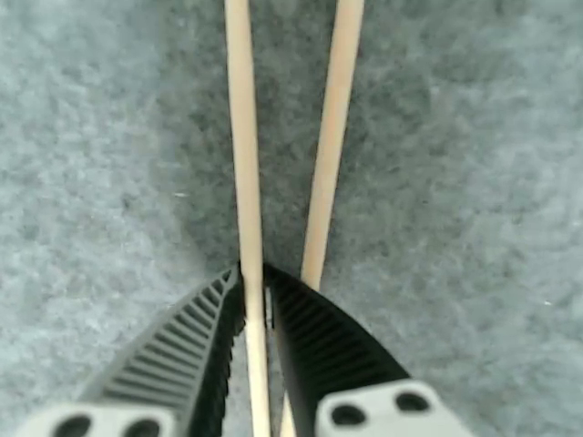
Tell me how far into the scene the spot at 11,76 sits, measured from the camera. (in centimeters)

I'd estimate 9.6 centimeters.

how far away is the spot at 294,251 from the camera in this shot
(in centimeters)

Its depth is about 11.5 centimeters.

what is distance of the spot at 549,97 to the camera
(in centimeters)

Estimated at 10.0 centimeters.

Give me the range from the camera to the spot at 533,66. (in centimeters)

Roughly 9.8 centimeters from the viewpoint.

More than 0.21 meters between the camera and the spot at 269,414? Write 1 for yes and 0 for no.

0

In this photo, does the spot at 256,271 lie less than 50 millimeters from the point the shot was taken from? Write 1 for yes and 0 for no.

0

